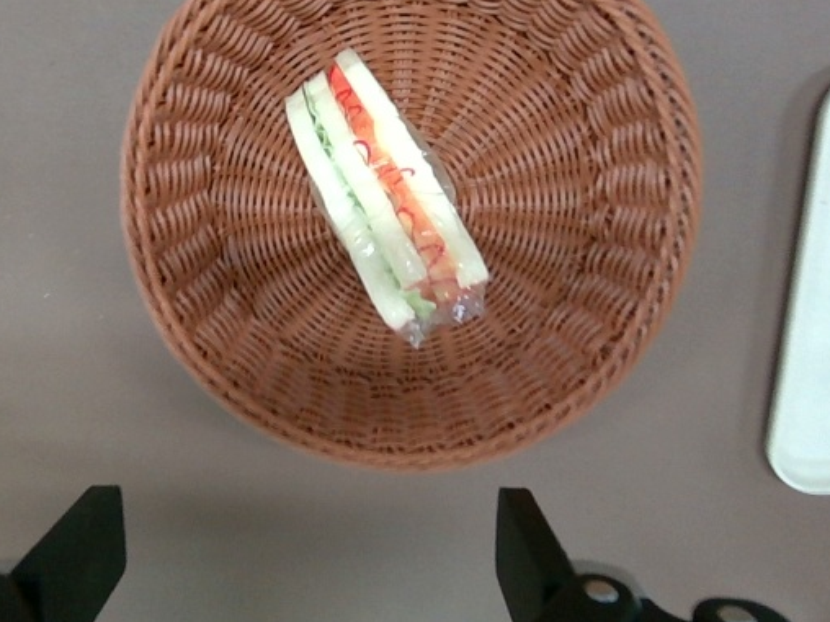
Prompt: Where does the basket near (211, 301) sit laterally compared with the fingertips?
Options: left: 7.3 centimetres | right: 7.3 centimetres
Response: left: 7.3 centimetres

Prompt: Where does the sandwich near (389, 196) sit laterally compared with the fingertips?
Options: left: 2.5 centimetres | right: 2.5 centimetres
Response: right: 2.5 centimetres

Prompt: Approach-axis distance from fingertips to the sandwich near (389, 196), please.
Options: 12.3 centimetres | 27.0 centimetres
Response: 12.3 centimetres

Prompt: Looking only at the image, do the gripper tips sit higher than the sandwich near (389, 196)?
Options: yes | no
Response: no

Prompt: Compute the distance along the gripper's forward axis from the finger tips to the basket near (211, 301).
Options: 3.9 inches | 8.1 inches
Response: 8.1 inches

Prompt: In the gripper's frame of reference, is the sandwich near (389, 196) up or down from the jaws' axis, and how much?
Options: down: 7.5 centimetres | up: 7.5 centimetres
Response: up: 7.5 centimetres

